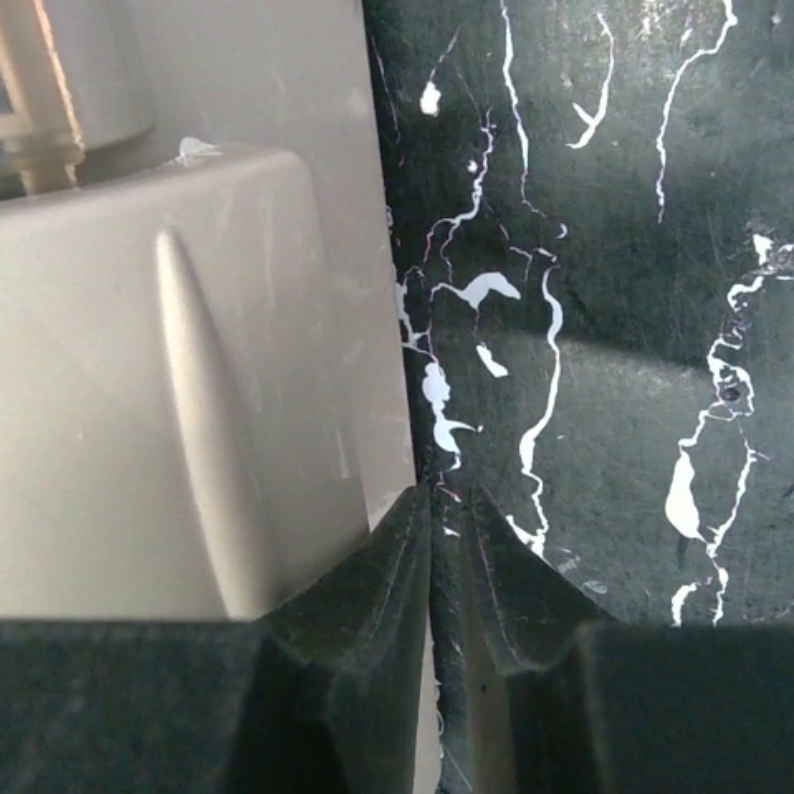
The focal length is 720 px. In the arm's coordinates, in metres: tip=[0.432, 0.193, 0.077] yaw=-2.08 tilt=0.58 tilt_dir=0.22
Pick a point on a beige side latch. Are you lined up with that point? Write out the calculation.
Beige side latch: at (96, 381)
Going straight down, the gripper lands at: (525, 389)
Error right in the picture ≈ -0.011 m
Error up in the picture ≈ 0.051 m
Picture right, in the arm's axes = (cos(yaw), sin(yaw)) = (cos(-2.08), sin(-2.08)) = (-0.487, -0.873)
Picture up, in the arm's axes = (-sin(yaw), cos(yaw)) = (0.873, -0.487)
Move = error right · picture right + error up · picture up = -0.011 · (-0.487, -0.873) + 0.051 · (0.873, -0.487) = (0.050, -0.015) m
Target = tip + move = (0.432, 0.193) + (0.050, -0.015) = (0.482, 0.178) m
Length of the move = √(0.050² + (-0.015)²) = 0.052 m
Lined up (within 0.02 m)? 0.052 ≥ 0.02, so no
